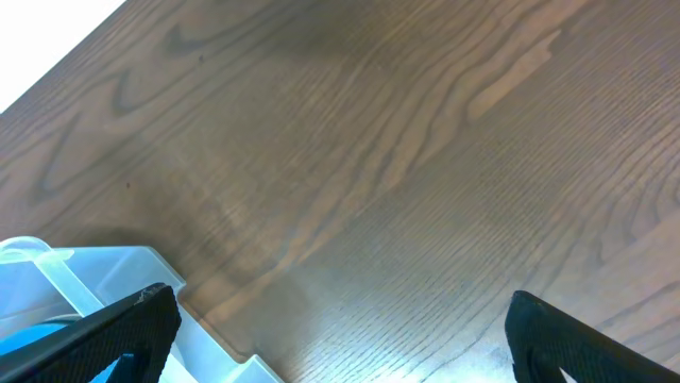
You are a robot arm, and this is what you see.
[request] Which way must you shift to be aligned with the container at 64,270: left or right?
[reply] left
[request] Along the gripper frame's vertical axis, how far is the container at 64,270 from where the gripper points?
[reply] down: 3.2 inches
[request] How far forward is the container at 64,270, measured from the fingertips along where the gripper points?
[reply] 4.8 inches
